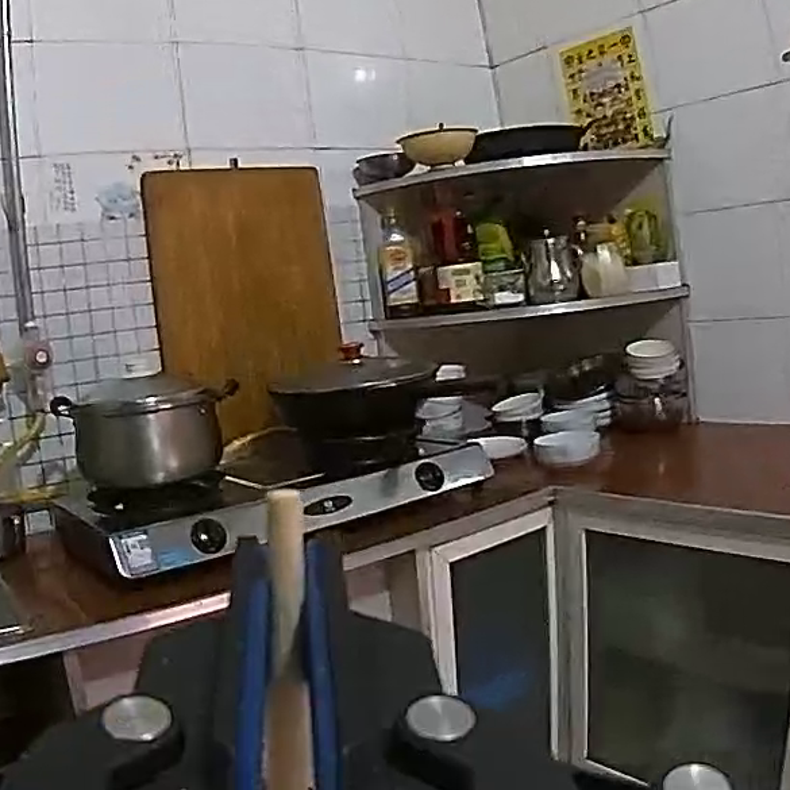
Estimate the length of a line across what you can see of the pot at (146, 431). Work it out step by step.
Real size: about 17.7 cm
Edge pixels: (140, 376), (159, 486)
Apparent size = sqrt((159 - 140)^2 + (486 - 376)^2) = 112 px
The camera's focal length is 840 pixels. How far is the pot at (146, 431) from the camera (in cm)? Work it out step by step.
Distance from the camera = focal length * real size / apparent size = 840 * 17.7 / 112 = 132.8 cm
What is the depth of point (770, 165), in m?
1.53
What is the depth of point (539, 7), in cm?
201.9
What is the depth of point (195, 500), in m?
1.28
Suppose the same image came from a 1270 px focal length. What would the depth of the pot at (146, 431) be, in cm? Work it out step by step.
Distance from the camera = focal length * real size / apparent size = 1270 * 17.7 / 112 = 200.7 cm
